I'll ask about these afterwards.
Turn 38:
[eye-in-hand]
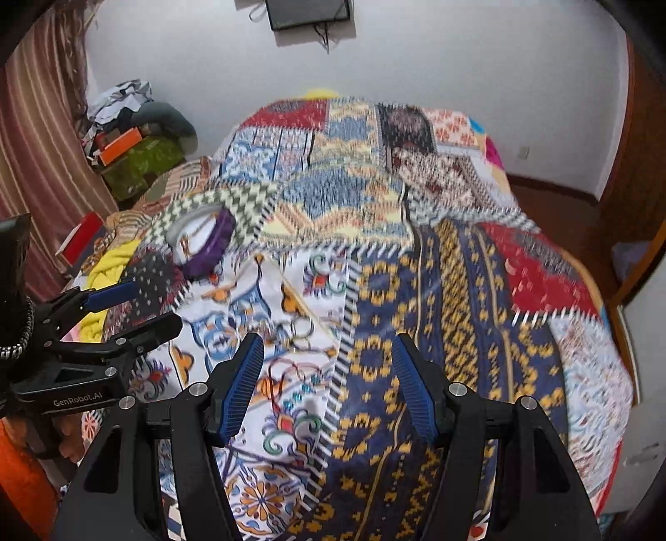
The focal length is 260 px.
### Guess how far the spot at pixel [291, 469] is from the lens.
Maybe 5.8 inches.

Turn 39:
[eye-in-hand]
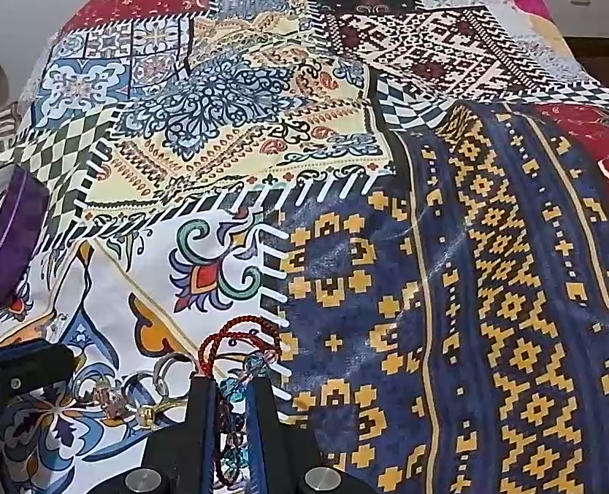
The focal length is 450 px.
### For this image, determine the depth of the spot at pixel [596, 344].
Depth: 4.3 inches.

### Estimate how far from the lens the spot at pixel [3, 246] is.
That's 8.9 inches.

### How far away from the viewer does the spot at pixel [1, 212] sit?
Roughly 9.0 inches from the viewpoint.

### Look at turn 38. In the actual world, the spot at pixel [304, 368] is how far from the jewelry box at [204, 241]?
I get 7.8 inches.

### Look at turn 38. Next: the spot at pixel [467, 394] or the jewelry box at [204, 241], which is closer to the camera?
That's the spot at pixel [467, 394].

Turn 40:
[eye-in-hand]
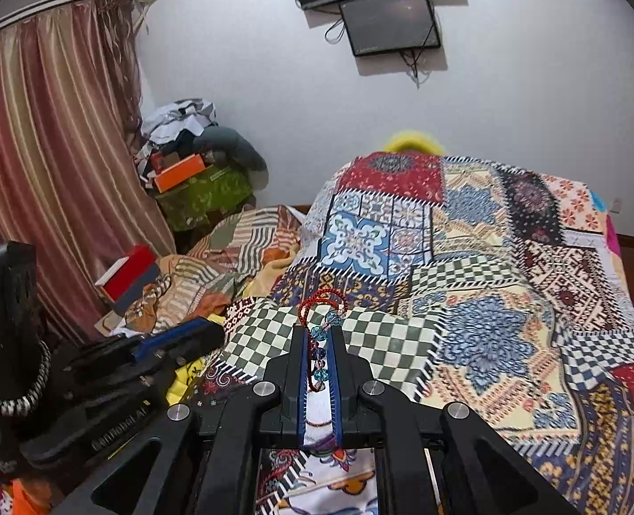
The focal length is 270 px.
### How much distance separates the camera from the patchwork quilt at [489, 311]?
Approximately 10.1 inches.

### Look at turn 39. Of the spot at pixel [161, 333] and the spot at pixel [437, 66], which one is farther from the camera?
The spot at pixel [437, 66] is further.

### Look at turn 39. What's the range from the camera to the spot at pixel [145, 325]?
Maybe 7.7 inches.

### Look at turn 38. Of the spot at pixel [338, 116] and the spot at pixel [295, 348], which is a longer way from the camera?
The spot at pixel [338, 116] lies farther out.

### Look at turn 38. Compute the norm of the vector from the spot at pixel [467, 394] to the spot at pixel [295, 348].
Looks like 6.7 inches.

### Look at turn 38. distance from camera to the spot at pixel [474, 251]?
8.6 inches.

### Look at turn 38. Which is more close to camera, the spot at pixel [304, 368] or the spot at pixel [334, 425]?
Should be the spot at pixel [334, 425].

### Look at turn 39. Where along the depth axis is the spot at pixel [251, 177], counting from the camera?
I'd say 8.3 inches.

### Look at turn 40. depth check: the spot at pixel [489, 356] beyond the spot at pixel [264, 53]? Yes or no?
no

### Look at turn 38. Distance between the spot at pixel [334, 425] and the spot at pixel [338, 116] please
Close to 27.7 inches.

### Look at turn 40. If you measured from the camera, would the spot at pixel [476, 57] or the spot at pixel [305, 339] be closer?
The nearer one is the spot at pixel [305, 339].

